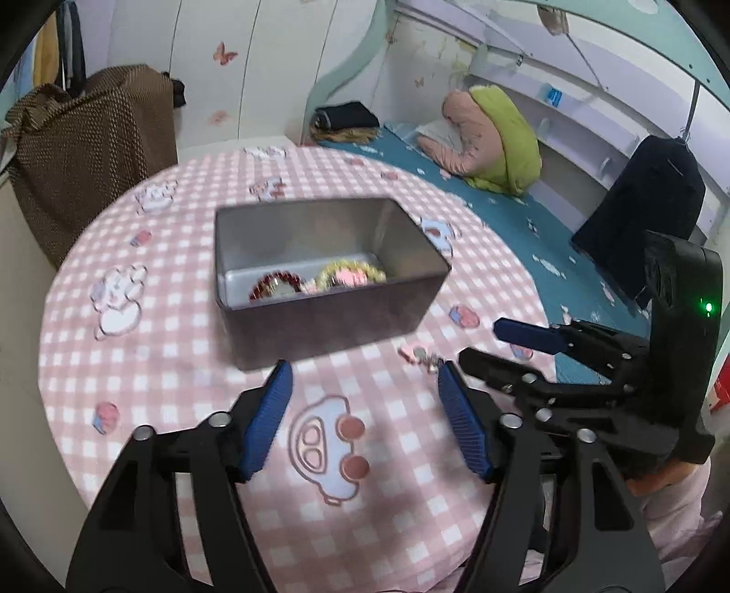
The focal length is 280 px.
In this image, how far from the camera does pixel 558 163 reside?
1.253m

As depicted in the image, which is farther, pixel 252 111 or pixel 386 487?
pixel 252 111

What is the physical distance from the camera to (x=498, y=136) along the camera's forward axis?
3.757ft

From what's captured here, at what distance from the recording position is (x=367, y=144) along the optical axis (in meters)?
1.329

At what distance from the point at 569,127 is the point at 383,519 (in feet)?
6.114

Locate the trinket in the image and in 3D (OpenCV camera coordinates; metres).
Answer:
(421, 356), at (0.043, 0.048, 0.208)

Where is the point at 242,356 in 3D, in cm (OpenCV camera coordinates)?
(-7.4, 3.7, 15.3)

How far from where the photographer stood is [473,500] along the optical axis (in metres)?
0.135

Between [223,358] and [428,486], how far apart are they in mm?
157

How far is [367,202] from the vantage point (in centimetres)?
22.1

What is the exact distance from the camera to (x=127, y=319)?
0.162 metres

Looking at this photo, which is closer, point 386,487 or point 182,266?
point 386,487

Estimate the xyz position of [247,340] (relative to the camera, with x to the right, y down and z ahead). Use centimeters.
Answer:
(-6.5, 2.6, 14.3)

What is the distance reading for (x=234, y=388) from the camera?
0.517 ft

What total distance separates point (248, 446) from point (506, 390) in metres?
0.125

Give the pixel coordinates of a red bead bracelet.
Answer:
(276,288)

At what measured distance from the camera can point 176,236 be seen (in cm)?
23.3

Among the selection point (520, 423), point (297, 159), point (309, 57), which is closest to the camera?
point (520, 423)

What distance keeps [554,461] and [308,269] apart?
223mm
